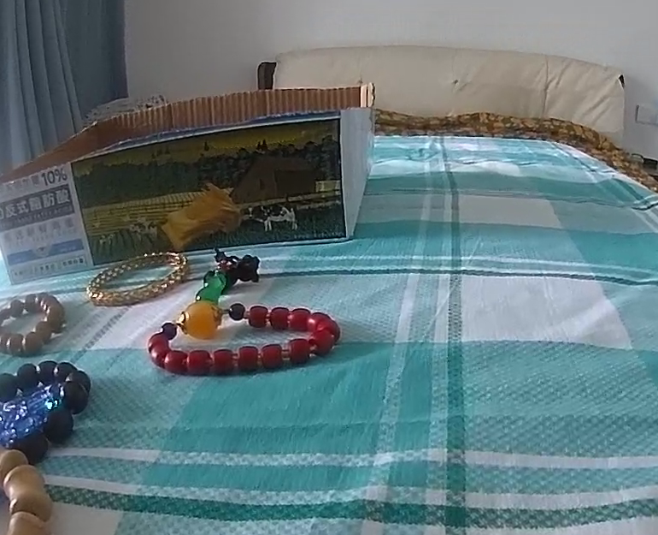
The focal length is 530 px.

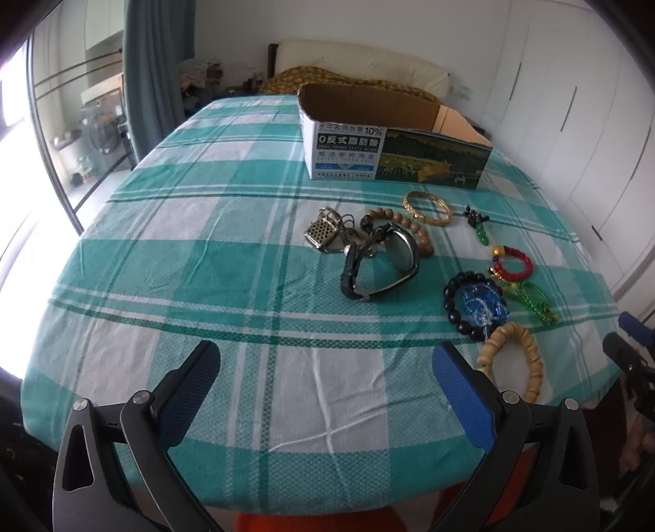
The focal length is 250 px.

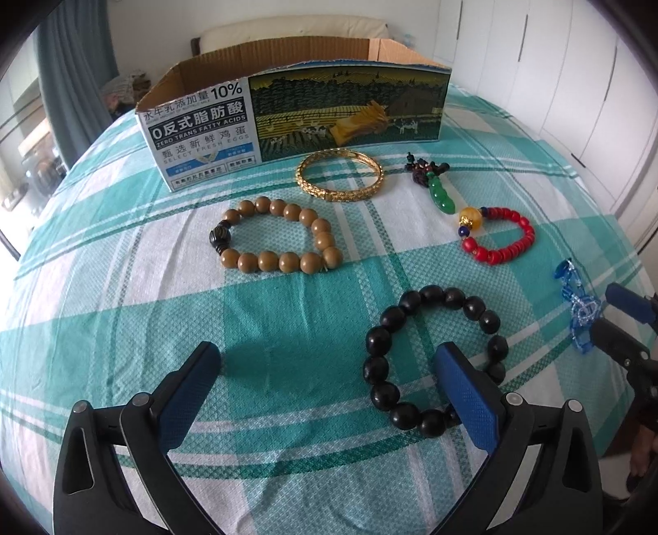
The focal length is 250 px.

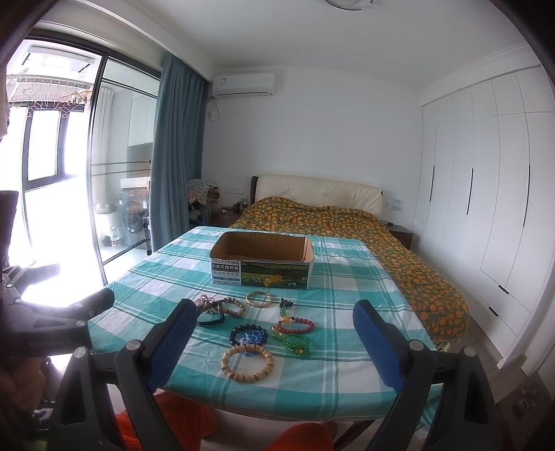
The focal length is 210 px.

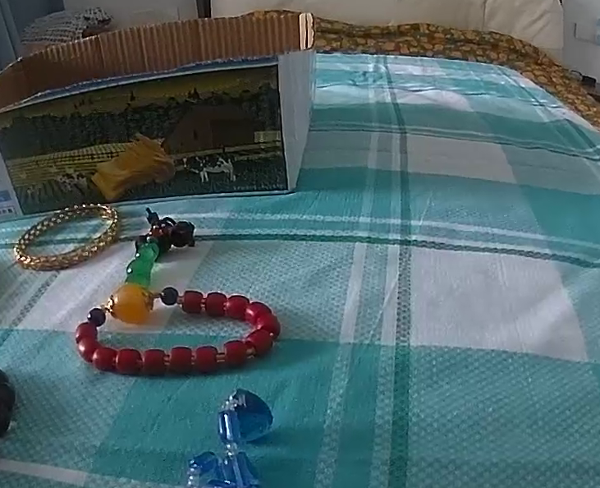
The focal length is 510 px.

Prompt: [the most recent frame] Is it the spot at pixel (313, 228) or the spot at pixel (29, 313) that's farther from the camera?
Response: spot at pixel (313, 228)

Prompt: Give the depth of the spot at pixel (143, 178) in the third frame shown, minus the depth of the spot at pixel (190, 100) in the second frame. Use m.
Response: -1.343

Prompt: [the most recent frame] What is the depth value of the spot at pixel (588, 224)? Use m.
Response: 0.278

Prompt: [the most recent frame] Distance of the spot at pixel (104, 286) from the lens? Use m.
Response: 0.235

